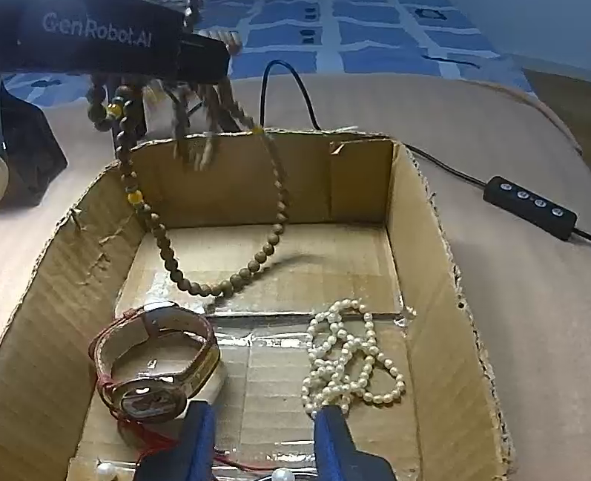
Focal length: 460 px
Q1. Please estimate how far the spot at pixel (242, 50) lies from the spot at pixel (360, 411). [mm]
A1. Around 575 mm.

Q2. Say how far the spot at pixel (99, 267) is from the spot at pixel (450, 475). [mm]
A2. roughly 200 mm

Q3. What is the direct line distance between the spot at pixel (106, 424) and the spot at pixel (21, 131) in mm?
A3. Just about 261 mm.

Q4. Camera-to-spot at pixel (106, 424) range in mm?
A4. It's 189 mm away.

Q5. From where the camera sits, does the spot at pixel (21, 131) lie nearer than the spot at pixel (99, 267)?
A5. No

Q6. Along the viewing direction, how far away is the spot at pixel (360, 411) in mm?
A6. Estimated at 191 mm.

Q7. Which sits further from the lens, the spot at pixel (450, 475) or the spot at pixel (242, 50)?
A7. It would be the spot at pixel (242, 50).

